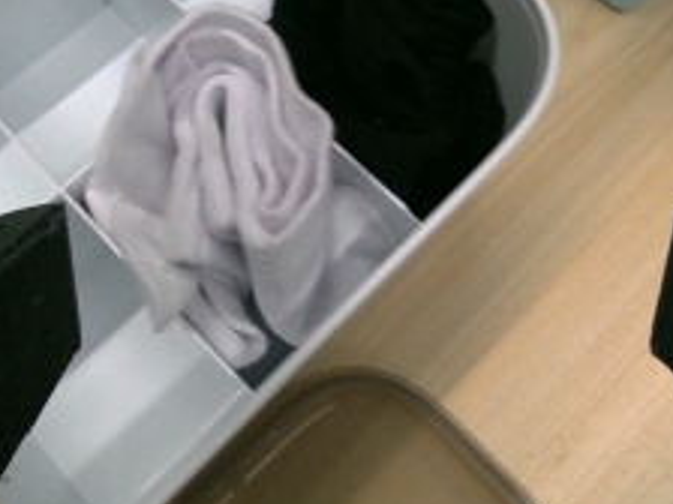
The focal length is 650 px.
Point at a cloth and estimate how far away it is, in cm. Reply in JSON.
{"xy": [226, 214], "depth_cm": 15.7}
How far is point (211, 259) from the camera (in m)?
0.163
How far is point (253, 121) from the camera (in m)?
0.163
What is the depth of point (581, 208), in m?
0.232
